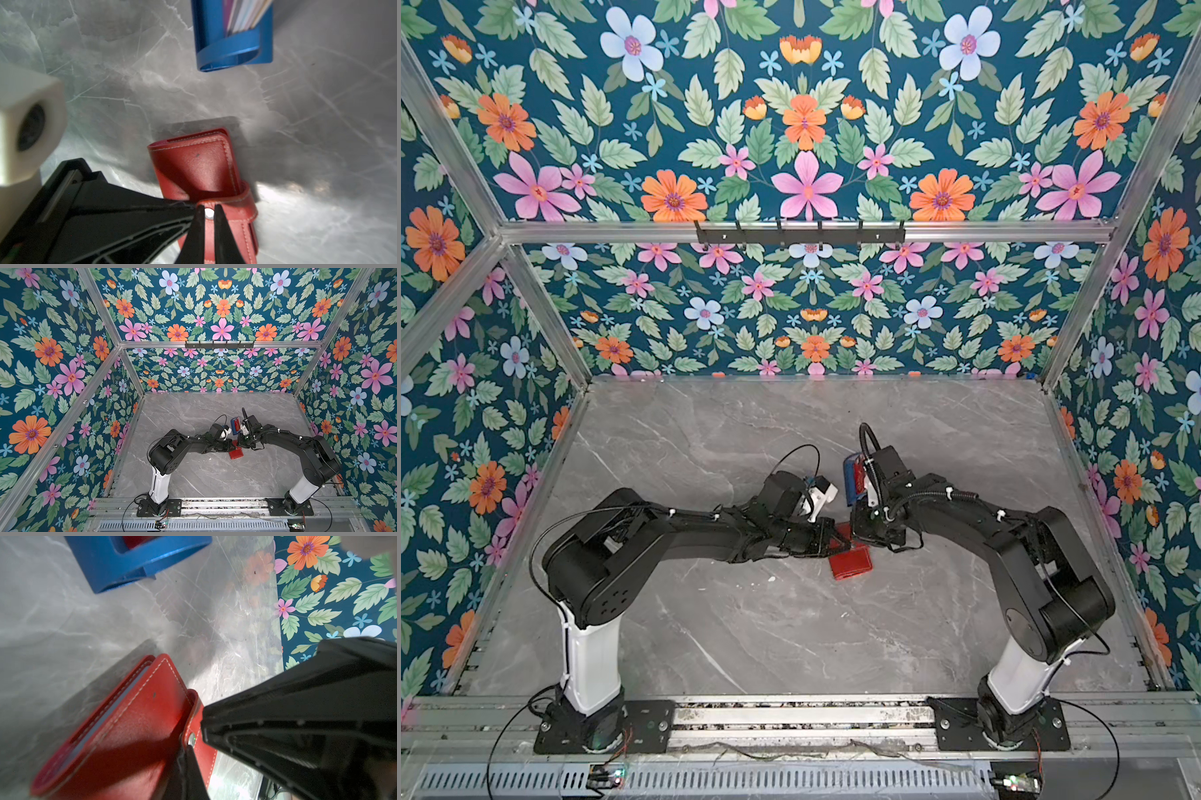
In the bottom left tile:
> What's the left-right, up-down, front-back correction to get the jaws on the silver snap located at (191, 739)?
Right by 0.2 cm, up by 0.6 cm, forward by 0.4 cm
